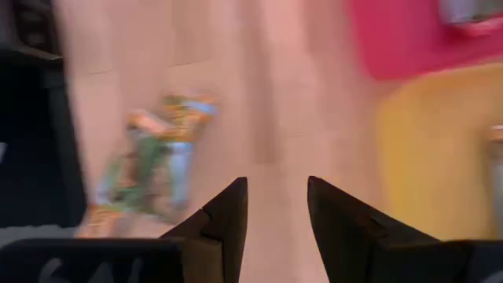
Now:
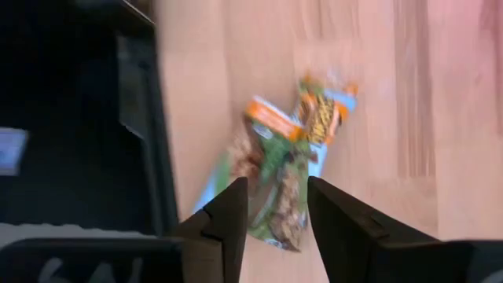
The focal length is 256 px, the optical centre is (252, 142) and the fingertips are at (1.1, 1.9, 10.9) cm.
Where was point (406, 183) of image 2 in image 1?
[261, 169]
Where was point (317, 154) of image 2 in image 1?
[180, 148]
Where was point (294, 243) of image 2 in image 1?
[166, 216]
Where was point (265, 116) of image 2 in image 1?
[145, 122]
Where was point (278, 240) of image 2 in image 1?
[156, 215]
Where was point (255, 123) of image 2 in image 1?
[137, 128]
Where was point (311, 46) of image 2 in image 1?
[179, 68]
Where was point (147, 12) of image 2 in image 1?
[51, 52]
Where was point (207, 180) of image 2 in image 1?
[105, 172]
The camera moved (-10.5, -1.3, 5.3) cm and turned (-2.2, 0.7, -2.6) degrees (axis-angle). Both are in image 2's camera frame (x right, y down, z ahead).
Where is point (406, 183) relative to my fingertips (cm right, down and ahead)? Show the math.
Same point in image 1: (261, 169)
Lens distortion: small
Corrected for the turn = (261, 169) rotated by (2.2, -0.7, 2.6) degrees = (257, 159)
Parallax in x = 257 - 406 = -149 px
Pixels from centre = 257 - 252 = 5 px
Depth = (focal length * move right - pixels from centre * move ahead) / parallax = (256 * (-10.5) - 5 * 5.3) / (-149) = (-2688 - 26.5) / (-149) = -2714.5 / (-149) = 18.2 cm
Right of the camera = (x - centre x) * depth / focal length = (406 - 252) * 18.2 / 256 = 10.9 cm
Down from the camera = (y - centre y) * depth / focal length = (183 - 142) * 18.2 / 256 = 2.9 cm
From the fingertips = (right, down, depth) - fingertips = (10.9, 2.9, 18.2) - (1.1, 1.9, 10.9) = (9.8, 1.0, 7.3) cm
If I closed now, would that point be between the fingertips? no
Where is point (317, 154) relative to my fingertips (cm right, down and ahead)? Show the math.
Same point in image 1: (180, 148)
Lens distortion: small
Corrected for the turn = (180, 148) rotated by (2.2, -0.7, 2.6) degrees = (177, 135)
Parallax in x = 177 - 317 = -140 px
Pixels from centre = 177 - 252 = -75 px
Depth = (focal length * move right - pixels from centre * move ahead) / parallax = (256 * (-10.5) - (-75) * 5.3) / (-140) = (-2688 - (-397.5)) / (-140) = -2290.5 / (-140) = 16.4 cm
Right of the camera = (x - centre x) * depth / focal length = (317 - 252) * 16.4 / 256 = 4.2 cm
Down from the camera = (y - centre y) * depth / focal length = (154 - 142) * 16.4 / 256 = 0.8 cm
From the fingertips = (right, down, depth) - fingertips = (4.2, 0.8, 16.4) - (1.1, 1.9, 10.9) = (3.1, -1.1, 5.5) cm
If I closed now, would that point be between the fingertips? no
